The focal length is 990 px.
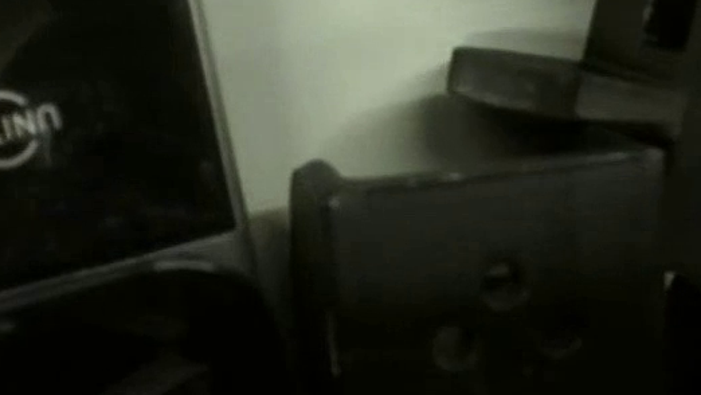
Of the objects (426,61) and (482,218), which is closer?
(482,218)

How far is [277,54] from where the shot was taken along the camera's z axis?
163mm

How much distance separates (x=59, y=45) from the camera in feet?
0.42

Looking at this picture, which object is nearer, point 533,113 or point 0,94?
point 0,94

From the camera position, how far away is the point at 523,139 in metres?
0.17

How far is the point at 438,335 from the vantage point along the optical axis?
131 mm

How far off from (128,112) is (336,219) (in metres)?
0.03

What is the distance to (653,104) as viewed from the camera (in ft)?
0.47

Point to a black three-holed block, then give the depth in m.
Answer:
(498,327), 0.132 m

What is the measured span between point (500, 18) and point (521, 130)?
20mm

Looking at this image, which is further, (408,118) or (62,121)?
(408,118)

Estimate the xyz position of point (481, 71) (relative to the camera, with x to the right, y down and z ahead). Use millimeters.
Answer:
(20, -20, 159)

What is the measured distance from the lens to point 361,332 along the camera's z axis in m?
0.13

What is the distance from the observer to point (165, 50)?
0.13m

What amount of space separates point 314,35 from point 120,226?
0.05 m

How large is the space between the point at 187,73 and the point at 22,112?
23 mm

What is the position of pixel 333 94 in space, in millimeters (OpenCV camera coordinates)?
(-3, -17, 167)

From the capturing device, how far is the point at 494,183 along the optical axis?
130 millimetres
